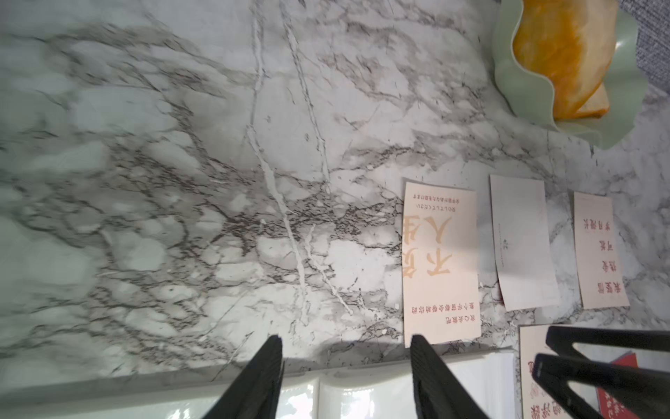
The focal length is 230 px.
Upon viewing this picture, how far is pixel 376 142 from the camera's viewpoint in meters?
0.226

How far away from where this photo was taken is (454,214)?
0.245 m

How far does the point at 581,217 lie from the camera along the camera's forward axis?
0.312 meters

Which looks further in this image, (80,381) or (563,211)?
(563,211)

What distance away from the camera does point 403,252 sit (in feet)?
0.725

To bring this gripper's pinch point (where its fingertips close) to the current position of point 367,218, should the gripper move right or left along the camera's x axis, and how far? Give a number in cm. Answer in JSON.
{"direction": "right", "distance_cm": 2.3}

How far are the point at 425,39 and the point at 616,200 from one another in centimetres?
36.1

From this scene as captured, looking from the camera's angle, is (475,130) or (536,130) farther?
(536,130)

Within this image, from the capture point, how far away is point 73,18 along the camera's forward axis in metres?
0.161

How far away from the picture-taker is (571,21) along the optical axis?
0.220 m

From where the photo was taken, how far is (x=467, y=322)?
234 millimetres

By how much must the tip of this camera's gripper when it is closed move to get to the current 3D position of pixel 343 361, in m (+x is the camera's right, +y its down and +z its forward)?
(0.001, 0.063, 0.097)

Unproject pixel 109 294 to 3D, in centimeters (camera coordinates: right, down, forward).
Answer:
(-15.0, 4.9, 15.0)

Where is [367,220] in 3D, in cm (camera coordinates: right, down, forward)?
(2.3, 0.6, 21.4)

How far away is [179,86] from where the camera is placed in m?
0.177

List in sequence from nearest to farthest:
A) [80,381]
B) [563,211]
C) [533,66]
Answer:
[80,381]
[533,66]
[563,211]

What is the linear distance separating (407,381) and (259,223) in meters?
0.167

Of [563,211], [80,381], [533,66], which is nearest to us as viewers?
[80,381]

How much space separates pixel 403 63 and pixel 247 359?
0.293 meters

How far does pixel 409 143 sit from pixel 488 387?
0.764 feet

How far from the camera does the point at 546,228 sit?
0.289 metres

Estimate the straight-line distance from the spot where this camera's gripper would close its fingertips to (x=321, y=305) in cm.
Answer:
10.0

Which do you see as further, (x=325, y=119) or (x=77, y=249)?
(x=325, y=119)

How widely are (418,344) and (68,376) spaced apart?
204 millimetres

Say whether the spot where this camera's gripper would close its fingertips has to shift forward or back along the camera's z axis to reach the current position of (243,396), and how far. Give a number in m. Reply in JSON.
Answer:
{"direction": "back", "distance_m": 0.032}

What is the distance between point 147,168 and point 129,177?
0.038 feet

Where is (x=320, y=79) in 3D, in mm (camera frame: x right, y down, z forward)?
(-20, -116, 216)
